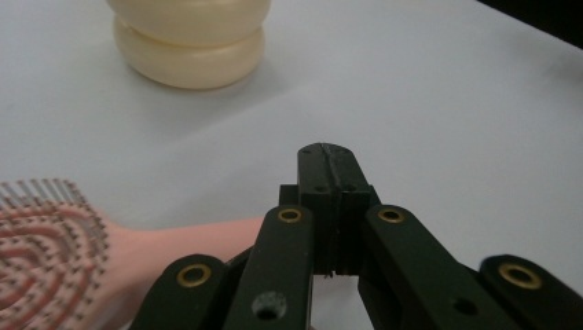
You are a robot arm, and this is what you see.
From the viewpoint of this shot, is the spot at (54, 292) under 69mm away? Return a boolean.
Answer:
false
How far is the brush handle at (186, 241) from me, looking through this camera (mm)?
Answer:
roughly 123mm
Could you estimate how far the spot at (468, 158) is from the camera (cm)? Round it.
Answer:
roughly 22cm
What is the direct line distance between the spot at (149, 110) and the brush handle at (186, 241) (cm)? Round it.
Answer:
roughly 10cm
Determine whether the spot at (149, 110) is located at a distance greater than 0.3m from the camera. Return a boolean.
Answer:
false
